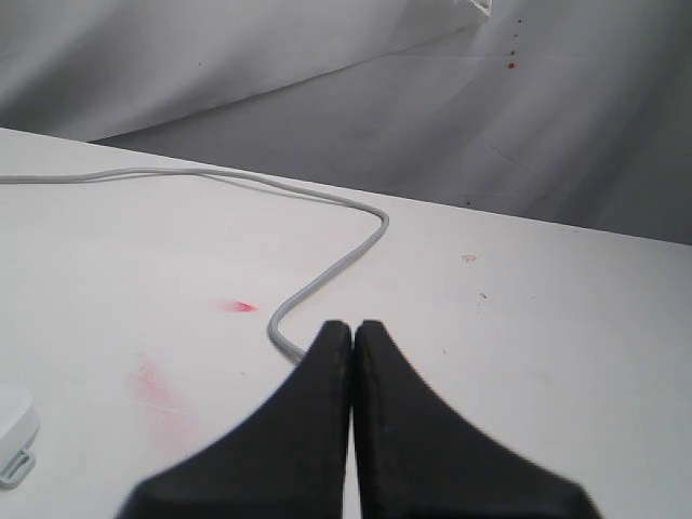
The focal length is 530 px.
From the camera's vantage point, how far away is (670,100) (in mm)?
789

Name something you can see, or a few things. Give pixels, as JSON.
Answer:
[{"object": "cord", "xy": [325, 275]}, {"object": "strip", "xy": [14, 427]}]

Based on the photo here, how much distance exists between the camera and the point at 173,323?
408 millimetres

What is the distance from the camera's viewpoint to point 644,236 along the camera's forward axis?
891 mm

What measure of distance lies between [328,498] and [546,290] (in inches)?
19.49

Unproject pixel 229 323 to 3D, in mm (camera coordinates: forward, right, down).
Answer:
(415, -89, 67)

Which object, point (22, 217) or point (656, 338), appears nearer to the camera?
point (656, 338)

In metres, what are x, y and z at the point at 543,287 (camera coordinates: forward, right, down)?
(0.511, 0.189, 0.047)

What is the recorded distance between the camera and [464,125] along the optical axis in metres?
0.866

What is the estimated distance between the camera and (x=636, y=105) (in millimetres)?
804

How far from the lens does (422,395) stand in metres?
0.083

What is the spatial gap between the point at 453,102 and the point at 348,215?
1.178ft

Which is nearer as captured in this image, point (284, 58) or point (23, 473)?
point (23, 473)

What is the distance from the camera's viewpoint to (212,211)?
0.578 metres

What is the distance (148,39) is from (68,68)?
0.540ft

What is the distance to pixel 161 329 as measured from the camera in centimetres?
40.2

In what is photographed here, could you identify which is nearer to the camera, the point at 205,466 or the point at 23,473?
the point at 205,466

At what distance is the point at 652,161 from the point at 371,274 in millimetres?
583
